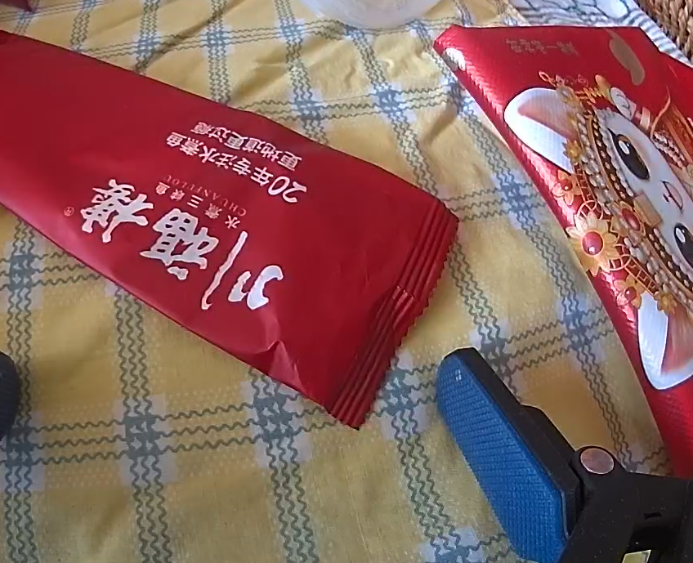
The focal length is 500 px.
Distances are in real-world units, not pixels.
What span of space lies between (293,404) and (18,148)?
10.6 cm

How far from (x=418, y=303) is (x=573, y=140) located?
6.3 centimetres

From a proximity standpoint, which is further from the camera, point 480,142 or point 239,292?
point 480,142

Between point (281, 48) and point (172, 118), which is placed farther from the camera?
point (281, 48)

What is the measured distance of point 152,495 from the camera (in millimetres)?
96

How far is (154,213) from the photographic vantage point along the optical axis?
4.73 inches

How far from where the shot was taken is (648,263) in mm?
118

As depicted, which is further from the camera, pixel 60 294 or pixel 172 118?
pixel 172 118

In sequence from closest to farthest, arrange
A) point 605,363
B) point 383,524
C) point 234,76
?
point 383,524 < point 605,363 < point 234,76

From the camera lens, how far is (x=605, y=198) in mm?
124

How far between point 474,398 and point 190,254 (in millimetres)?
74

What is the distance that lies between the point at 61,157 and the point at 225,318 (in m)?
0.067

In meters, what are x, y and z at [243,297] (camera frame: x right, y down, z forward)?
(-0.024, 0.004, 0.117)

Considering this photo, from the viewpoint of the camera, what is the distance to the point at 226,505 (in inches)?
3.87

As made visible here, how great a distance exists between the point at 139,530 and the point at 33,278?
7.0cm

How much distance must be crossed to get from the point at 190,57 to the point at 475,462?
16.0cm

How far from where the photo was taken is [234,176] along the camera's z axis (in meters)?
0.129

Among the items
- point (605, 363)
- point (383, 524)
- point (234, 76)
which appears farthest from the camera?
point (234, 76)

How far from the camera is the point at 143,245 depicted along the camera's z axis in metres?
0.117

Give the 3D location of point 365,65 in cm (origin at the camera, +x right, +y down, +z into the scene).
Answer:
(1.0, -8.0, 17.7)

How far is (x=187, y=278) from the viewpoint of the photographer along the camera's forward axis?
4.58 inches

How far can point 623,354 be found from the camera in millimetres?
134

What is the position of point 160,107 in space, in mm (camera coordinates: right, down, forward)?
(-55, -52, 138)
